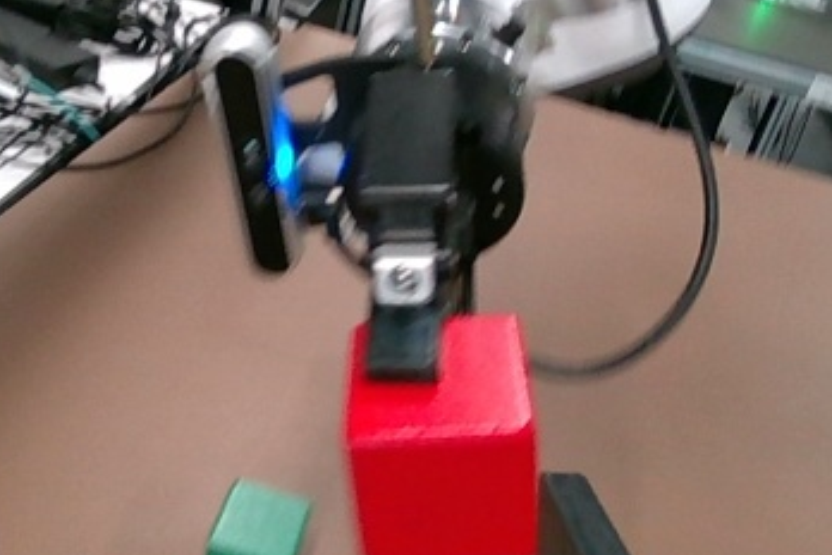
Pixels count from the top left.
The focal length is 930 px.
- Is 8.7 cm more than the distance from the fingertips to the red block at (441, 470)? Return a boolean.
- False
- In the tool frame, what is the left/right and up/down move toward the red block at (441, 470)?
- Right by 4.9 cm / down by 6.1 cm
